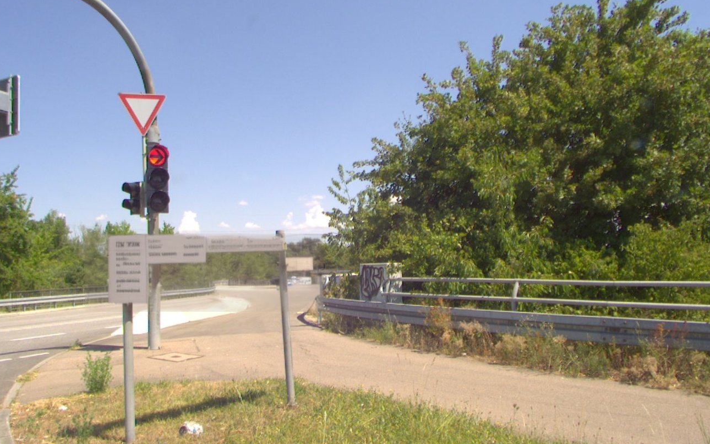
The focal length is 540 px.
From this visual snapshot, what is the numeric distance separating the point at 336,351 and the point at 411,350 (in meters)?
1.16

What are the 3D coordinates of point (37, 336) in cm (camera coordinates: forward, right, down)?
(1231, -773, 267)

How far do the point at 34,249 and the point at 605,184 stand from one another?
38.2 meters

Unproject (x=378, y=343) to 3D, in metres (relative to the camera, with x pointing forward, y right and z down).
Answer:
(9.11, 0.39, 1.98)

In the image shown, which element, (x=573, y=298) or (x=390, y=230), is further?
(x=390, y=230)

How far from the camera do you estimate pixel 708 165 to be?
9.46m

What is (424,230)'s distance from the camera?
11.1 m

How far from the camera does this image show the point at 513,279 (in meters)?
8.07

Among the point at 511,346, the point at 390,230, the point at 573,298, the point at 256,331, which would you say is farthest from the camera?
the point at 390,230

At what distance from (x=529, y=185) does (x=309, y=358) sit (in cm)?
489

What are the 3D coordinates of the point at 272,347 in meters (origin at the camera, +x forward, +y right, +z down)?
(8.98, -1.41, 2.05)

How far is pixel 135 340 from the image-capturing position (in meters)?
10.3

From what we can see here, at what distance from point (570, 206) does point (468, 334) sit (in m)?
3.04

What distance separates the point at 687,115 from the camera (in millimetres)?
9416

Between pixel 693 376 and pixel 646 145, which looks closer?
pixel 693 376

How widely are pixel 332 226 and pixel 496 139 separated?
894 cm

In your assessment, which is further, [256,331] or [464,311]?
[256,331]

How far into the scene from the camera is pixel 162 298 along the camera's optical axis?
425 centimetres

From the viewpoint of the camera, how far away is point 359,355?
8.11 meters

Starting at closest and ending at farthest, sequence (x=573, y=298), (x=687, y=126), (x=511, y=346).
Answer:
(x=511, y=346) < (x=573, y=298) < (x=687, y=126)

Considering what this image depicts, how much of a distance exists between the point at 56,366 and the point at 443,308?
19.8 feet

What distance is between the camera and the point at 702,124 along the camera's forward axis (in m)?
9.27

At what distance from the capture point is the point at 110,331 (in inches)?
512
